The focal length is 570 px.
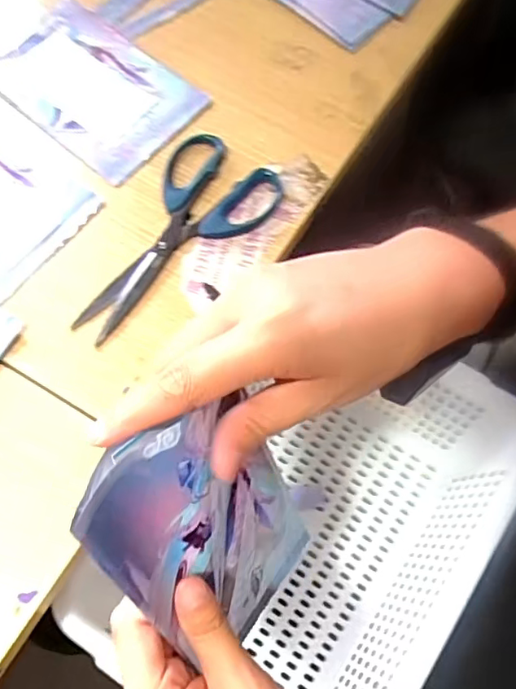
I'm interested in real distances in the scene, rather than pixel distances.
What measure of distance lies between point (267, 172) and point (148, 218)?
10.3 centimetres

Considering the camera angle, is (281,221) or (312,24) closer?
(281,221)

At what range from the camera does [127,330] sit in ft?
1.397

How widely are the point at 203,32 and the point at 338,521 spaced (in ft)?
1.512

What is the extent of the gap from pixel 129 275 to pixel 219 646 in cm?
28.4

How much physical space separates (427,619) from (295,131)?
16.17 inches

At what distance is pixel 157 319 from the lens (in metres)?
0.431

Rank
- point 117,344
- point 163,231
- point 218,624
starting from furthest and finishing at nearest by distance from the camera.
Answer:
point 163,231
point 117,344
point 218,624

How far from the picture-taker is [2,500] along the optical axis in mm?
372

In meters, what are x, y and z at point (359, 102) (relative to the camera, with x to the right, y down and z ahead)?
(0.084, -0.201, 0.529)

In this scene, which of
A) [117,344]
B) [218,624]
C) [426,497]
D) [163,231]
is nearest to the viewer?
[218,624]

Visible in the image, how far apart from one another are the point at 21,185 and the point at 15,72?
0.113m

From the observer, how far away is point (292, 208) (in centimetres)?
48.6

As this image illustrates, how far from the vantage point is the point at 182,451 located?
9.64 inches

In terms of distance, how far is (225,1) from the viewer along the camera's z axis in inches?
22.69

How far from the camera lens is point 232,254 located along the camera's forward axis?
18.28 inches

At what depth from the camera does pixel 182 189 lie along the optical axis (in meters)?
0.481

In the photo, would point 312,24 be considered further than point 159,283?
Yes

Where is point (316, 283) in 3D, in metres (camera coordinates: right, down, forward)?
(0.025, -0.025, 0.255)

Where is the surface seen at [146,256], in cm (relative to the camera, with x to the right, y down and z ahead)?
(-8.6, -6.5, 44.8)

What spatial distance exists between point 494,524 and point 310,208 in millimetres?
289

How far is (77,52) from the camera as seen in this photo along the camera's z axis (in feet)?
1.724
